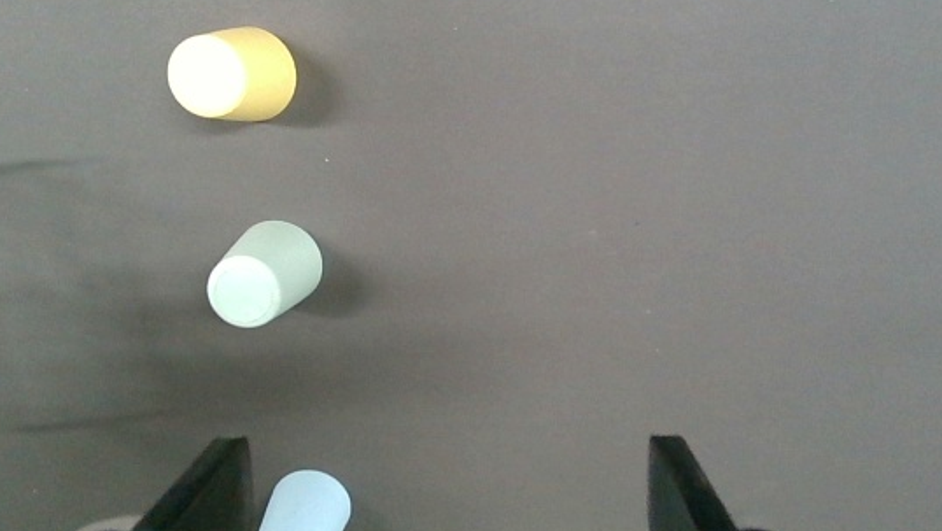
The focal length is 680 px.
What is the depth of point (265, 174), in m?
0.569
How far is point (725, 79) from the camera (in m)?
0.544
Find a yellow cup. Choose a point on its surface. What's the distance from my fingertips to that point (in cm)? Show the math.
Where the fingertips would meet: pixel (436, 468), depth ≈ 16.4 cm
Yellow cup: pixel (228, 74), depth ≈ 46.9 cm
Forward = object depth - fingertip depth = 46.9 - 16.4 = 30.5 cm
Right of the fingertips ≈ -16.4 cm
Down from the fingertips ≈ -16.2 cm
Total distance = √(forward² + right² + down²) = √(30.5² + (-16.4)² + (-16.2)²) = 38.2 cm
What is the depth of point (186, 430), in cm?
62.5
